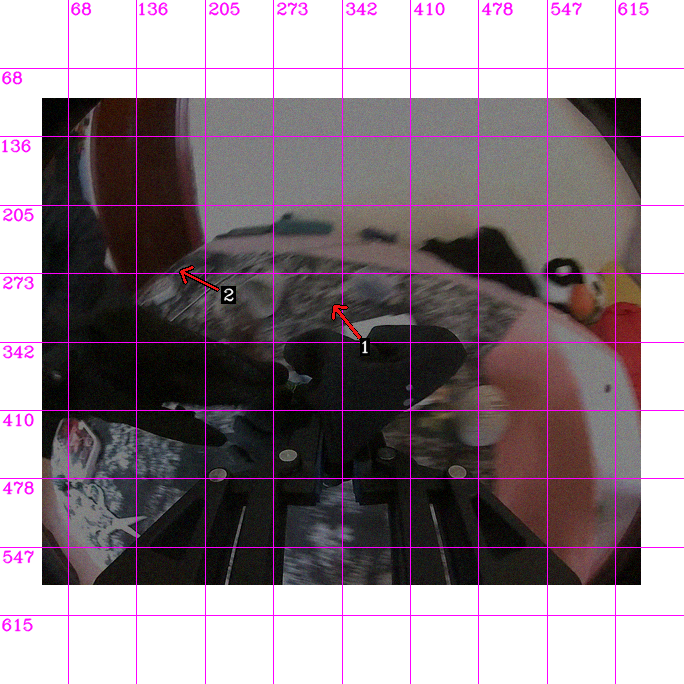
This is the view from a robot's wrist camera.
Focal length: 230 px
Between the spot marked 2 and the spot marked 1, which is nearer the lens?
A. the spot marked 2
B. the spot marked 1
B. the spot marked 1
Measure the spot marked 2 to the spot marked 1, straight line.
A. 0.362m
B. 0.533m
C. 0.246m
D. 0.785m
A. 0.362m
